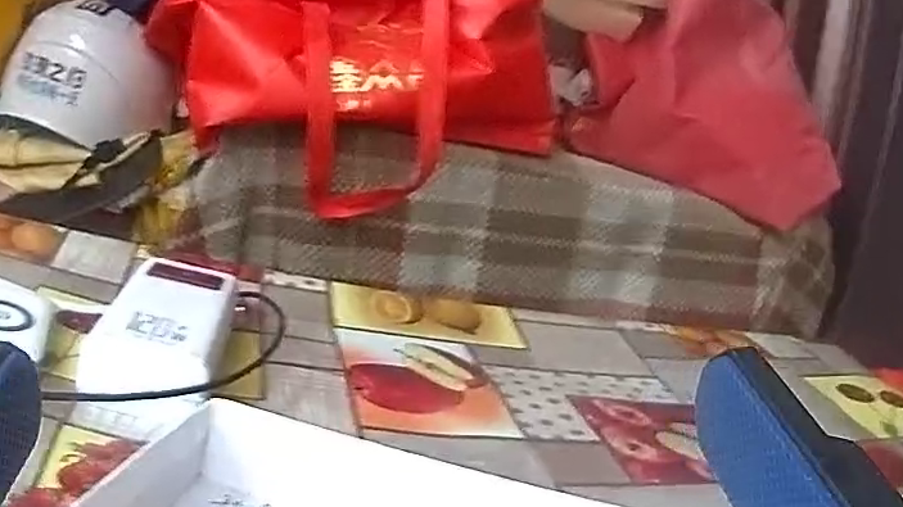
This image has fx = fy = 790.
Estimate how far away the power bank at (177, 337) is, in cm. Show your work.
Actual size ≈ 7.1 cm
Edge pixels: (97, 320), (224, 348)
Size in pixels = √((224 - 97)² + (348 - 320)²) = 130 px
Distance = focal length × actual size / size in pixels = 790 × 7.1 / 130 = 43.1 cm
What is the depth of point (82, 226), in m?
0.756
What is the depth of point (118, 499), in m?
0.264
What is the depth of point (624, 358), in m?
0.625
